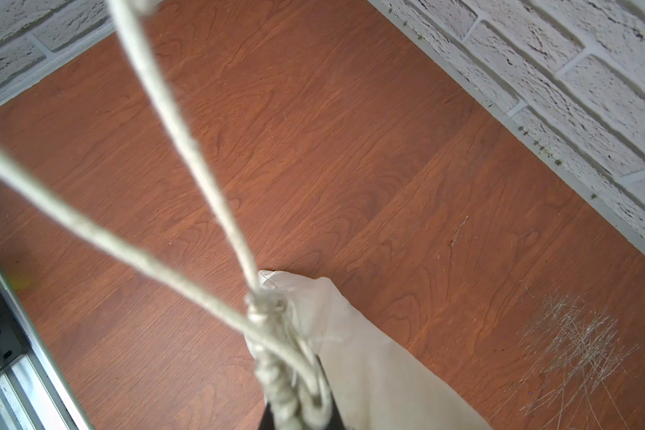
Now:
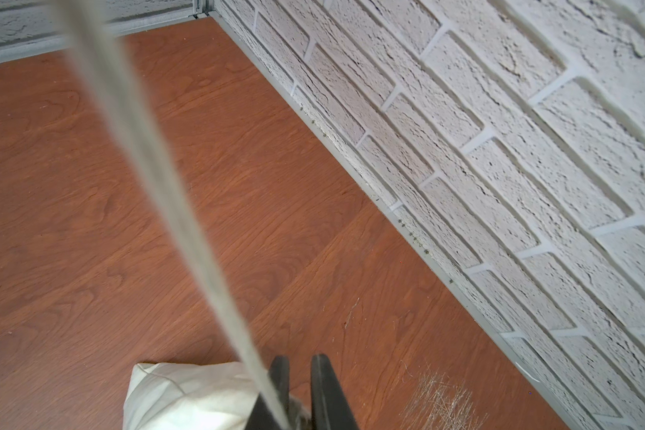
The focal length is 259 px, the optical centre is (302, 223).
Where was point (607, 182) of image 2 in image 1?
out of view
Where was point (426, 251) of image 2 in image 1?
[559, 162]
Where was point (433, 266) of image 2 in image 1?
[567, 179]
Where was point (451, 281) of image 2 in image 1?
[593, 196]
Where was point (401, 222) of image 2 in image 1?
[523, 130]
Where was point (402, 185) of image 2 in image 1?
[528, 79]
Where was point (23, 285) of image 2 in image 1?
[172, 209]
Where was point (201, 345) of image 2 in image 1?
[310, 258]
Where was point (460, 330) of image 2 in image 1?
[605, 252]
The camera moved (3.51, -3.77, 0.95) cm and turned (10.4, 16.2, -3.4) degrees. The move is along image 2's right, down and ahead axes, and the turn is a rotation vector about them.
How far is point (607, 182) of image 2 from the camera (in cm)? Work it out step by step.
Same point in image 1: out of view, so can't triangulate
Depth ~ 30.6 cm
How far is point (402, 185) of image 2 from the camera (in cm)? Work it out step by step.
Same point in image 1: (528, 79)
Lens distortion: small, but non-square pixels can throw off triangulation
Depth ~ 50.6 cm
